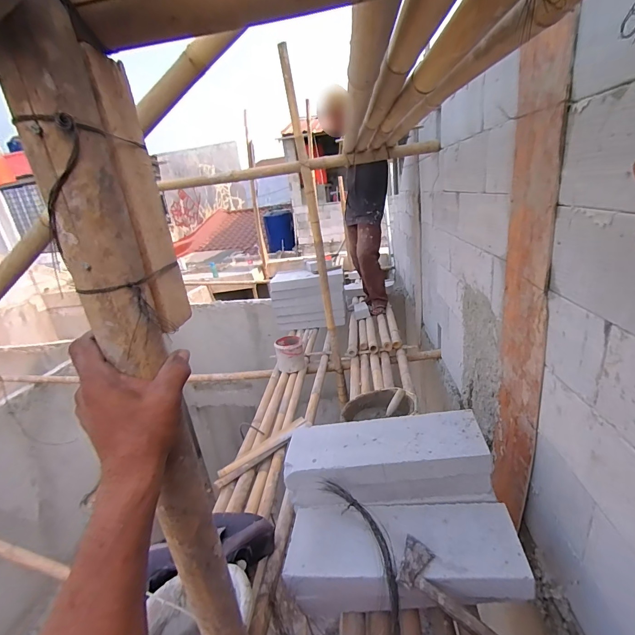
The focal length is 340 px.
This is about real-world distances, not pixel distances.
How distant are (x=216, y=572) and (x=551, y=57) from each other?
115.3 centimetres

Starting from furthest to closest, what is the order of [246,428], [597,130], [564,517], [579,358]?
[246,428] > [564,517] > [579,358] > [597,130]

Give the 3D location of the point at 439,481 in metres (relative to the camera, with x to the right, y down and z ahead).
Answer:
(0.357, 0.477, 0.951)

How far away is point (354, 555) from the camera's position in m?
0.862

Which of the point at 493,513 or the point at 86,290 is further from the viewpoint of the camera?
the point at 493,513

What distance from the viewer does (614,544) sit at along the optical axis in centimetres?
65.6

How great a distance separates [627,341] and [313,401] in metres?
1.497

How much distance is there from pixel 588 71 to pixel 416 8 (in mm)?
462

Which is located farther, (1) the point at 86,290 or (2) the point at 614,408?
(2) the point at 614,408

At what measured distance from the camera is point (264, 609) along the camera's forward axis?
0.900 metres

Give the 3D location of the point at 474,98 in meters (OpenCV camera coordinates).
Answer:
(0.578, -0.799, 1.223)

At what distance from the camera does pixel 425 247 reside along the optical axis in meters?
2.431

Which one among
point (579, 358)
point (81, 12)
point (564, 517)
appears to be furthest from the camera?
point (564, 517)

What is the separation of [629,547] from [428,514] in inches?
17.28

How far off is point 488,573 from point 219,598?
0.660 meters

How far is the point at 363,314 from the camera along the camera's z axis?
2780 millimetres

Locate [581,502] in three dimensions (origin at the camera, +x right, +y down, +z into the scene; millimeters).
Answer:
(630, 441, 759)

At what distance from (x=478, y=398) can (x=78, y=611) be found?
149.3cm

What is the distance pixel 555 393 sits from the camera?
0.825m

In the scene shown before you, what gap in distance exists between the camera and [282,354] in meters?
2.223

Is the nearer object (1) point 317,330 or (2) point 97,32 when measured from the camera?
(2) point 97,32

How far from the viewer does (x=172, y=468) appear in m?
0.379

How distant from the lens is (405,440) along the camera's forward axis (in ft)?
3.297
